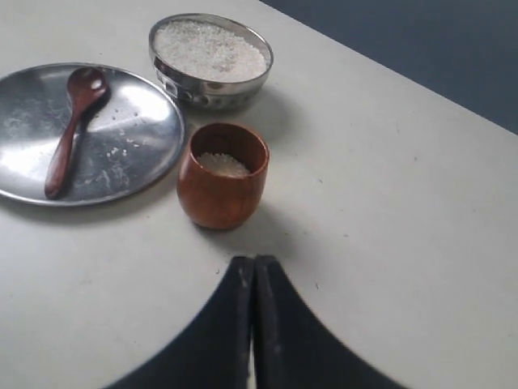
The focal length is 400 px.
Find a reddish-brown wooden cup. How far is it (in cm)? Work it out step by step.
Pixel: (218, 202)
Edge pixels: (211, 227), (232, 124)
Size in the image = sqrt((232 - 211)**2 + (227 - 124)**2) = 105 px
Real size ~ 9.0 cm
Distance from the camera = focal length * real size / size in the image = 400 * 9.0 / 105 = 34.3 cm
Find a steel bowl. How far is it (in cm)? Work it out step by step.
Pixel: (202, 93)
Edge pixels: (149, 41), (265, 80)
Size in the image = sqrt((265 - 149)**2 + (80 - 41)**2) = 122 px
Real size ~ 13.0 cm
Distance from the camera = focal length * real size / size in the image = 400 * 13.0 / 122 = 42.6 cm
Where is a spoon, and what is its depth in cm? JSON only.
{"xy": [87, 85], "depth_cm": 43.4}
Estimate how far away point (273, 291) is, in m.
0.093
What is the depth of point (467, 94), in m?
0.814
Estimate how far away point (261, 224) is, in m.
0.375
